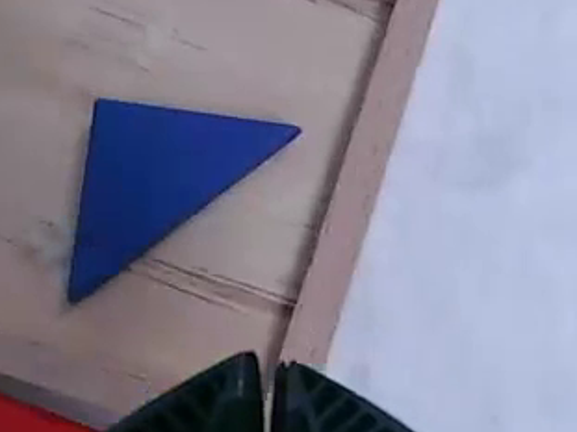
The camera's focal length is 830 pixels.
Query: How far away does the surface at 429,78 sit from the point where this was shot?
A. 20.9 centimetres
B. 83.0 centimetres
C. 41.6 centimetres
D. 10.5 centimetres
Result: A.
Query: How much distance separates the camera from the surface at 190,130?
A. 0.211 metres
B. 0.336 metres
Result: A.
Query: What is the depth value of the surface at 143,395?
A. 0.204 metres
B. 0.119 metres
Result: A.
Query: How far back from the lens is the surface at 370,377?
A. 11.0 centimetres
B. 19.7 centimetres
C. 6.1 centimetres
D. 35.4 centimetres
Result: B.
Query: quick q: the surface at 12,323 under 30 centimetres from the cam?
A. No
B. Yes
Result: B.
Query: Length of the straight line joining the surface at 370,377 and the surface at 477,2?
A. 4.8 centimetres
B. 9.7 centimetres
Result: B.
